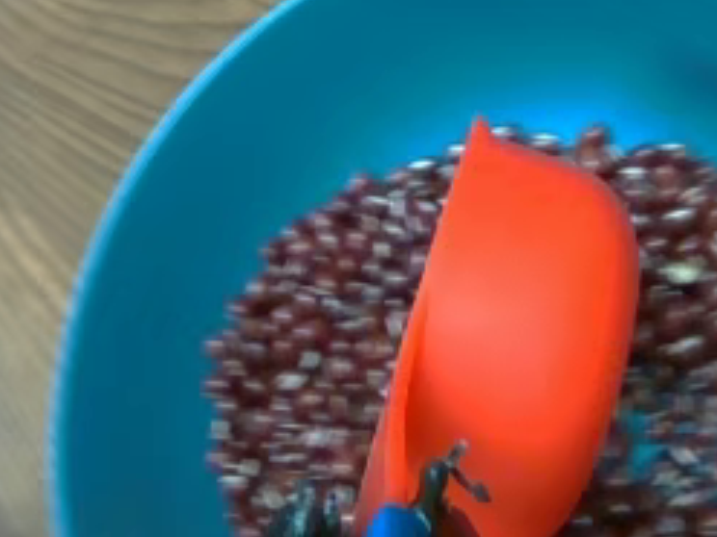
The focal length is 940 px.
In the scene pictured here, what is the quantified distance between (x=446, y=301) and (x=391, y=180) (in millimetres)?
125

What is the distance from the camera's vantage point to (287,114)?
0.708 feet

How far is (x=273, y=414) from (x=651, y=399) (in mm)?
85

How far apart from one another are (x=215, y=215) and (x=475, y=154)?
10.2cm

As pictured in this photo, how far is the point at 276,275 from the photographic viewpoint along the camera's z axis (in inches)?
9.05

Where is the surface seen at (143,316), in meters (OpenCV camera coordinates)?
(-0.047, 0.010, 0.208)

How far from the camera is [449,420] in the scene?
0.11 metres

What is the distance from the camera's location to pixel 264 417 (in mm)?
220

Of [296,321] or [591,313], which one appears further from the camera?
[296,321]

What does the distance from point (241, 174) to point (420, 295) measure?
0.11m

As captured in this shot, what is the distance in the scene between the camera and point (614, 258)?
0.12 m

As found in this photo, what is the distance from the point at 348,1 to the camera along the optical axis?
0.651 feet

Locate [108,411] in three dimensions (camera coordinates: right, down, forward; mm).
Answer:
(-51, 29, 198)

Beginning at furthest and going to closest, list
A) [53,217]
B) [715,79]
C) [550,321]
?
1. [53,217]
2. [715,79]
3. [550,321]

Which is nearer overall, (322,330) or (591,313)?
(591,313)

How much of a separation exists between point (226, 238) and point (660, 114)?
4.07 inches

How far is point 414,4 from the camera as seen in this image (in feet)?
0.66

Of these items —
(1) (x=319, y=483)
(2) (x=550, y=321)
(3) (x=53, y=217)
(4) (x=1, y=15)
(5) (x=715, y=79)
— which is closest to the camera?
(2) (x=550, y=321)

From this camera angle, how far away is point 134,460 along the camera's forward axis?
19.9 cm

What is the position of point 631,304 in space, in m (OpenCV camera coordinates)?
(0.037, 0.005, 0.126)

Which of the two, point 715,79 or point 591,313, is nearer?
point 591,313

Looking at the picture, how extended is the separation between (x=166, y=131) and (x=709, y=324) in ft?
0.40

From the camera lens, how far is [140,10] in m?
0.39
